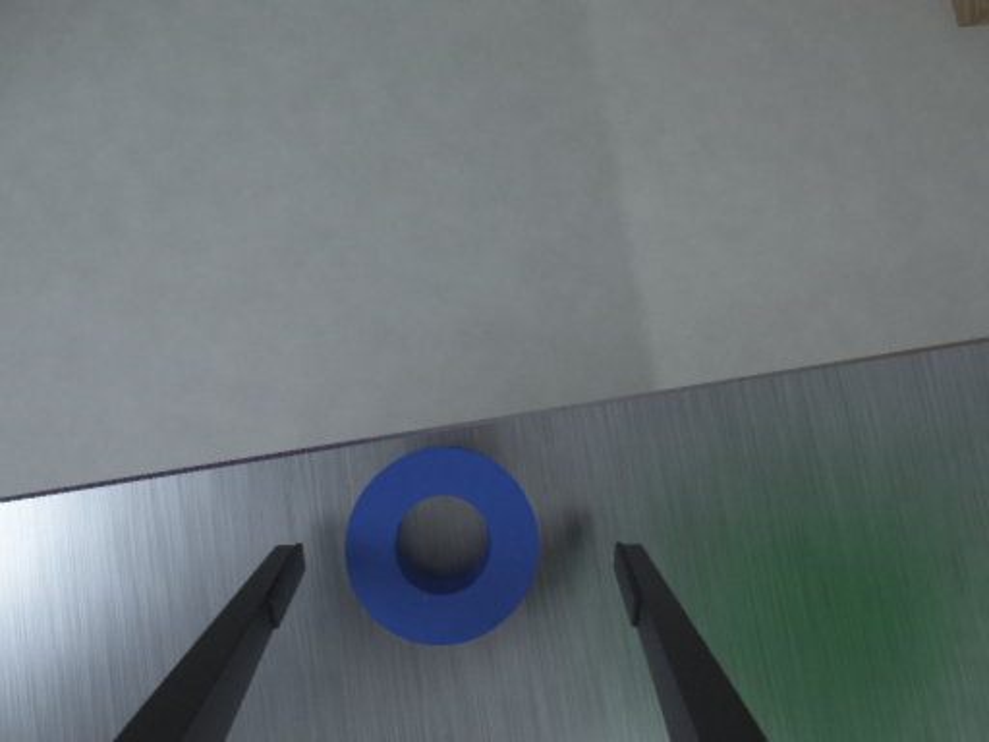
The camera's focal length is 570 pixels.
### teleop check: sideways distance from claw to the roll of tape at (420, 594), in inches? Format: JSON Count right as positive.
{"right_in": -0.5}

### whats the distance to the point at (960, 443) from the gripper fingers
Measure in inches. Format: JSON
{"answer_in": 8.0}

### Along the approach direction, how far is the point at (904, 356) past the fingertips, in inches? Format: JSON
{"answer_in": 2.6}

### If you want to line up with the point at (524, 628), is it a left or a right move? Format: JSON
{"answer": "right"}

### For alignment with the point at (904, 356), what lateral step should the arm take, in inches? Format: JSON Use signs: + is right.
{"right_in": 6.9}

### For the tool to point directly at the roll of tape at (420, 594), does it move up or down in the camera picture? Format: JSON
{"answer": "down"}

